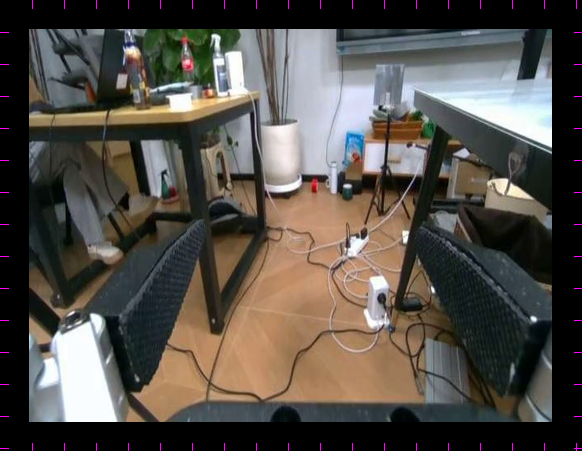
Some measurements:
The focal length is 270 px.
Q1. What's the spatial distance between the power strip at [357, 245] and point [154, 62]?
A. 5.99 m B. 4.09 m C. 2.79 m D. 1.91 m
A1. D

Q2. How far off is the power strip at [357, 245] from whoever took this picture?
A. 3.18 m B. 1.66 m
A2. B

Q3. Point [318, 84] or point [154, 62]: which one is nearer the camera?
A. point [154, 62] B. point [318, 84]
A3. A

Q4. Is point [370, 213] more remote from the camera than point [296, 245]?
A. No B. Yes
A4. B

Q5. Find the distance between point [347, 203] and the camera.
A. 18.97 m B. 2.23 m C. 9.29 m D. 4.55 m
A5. B

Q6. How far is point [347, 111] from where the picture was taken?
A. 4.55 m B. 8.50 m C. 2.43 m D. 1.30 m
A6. C

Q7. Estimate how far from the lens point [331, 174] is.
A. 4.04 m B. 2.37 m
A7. B

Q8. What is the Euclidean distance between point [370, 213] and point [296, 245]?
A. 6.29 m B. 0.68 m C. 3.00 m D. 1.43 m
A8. B

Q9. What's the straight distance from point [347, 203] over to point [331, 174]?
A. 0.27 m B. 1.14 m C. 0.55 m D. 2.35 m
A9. A

